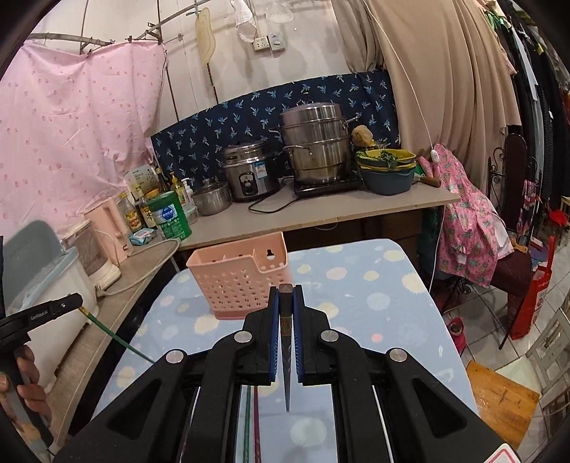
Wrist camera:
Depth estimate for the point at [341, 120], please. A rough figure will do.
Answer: approx. 30 inches
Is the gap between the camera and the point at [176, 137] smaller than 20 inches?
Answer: no
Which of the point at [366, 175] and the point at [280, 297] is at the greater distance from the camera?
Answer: the point at [366, 175]
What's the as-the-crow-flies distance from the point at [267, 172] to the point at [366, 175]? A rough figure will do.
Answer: approx. 17 inches
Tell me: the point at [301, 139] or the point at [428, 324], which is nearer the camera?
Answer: the point at [428, 324]
